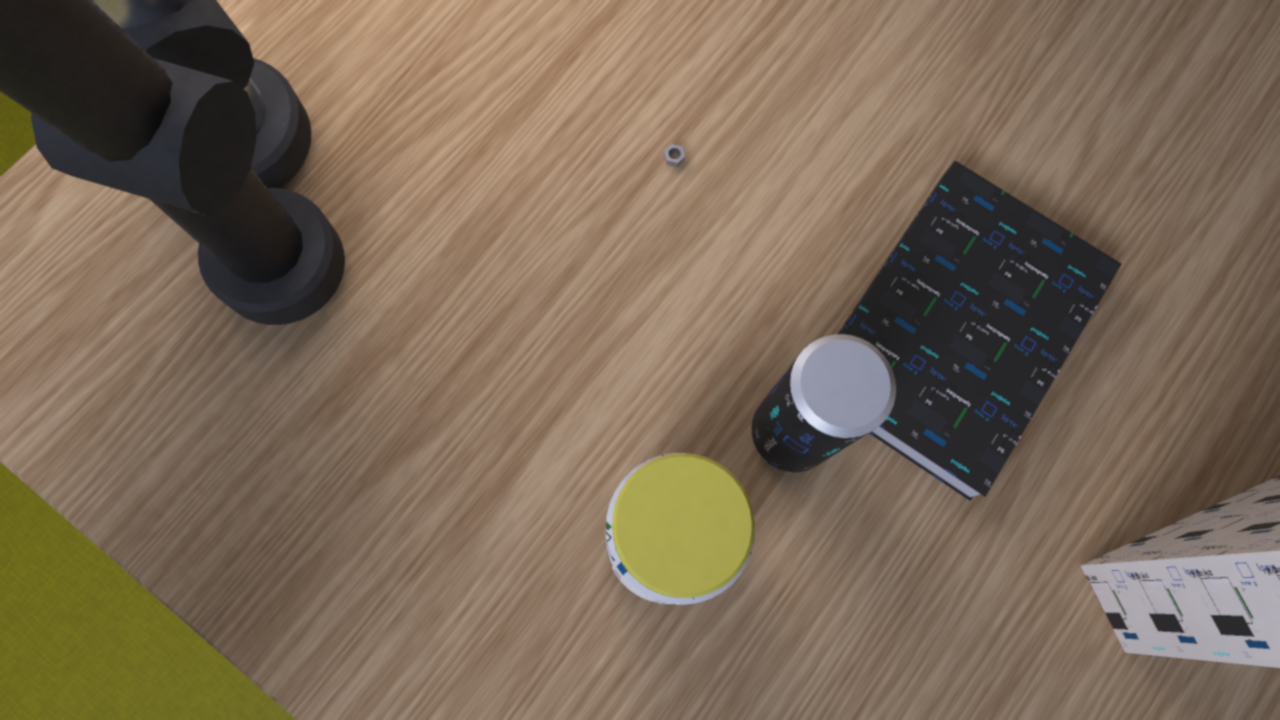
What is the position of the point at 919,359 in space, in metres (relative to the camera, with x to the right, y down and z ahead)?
(0.175, 0.000, 0.569)

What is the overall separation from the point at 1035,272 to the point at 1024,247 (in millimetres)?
18

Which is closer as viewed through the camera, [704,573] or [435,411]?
[704,573]

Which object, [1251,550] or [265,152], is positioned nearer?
[1251,550]

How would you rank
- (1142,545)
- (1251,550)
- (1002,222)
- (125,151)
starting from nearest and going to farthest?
(125,151) < (1251,550) < (1142,545) < (1002,222)

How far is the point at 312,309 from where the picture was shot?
576 mm

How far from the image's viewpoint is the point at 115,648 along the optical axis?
4.566 ft

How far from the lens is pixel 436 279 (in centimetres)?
59.5

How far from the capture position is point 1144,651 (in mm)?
530

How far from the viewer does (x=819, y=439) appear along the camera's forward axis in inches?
18.16

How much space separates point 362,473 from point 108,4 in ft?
0.934

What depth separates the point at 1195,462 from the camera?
22.96 inches

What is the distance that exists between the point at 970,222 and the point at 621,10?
287mm

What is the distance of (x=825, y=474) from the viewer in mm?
572

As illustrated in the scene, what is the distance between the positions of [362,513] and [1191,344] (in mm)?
550

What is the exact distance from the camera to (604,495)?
56.3 centimetres

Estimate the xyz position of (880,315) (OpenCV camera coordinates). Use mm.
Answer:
(153, -28, 575)
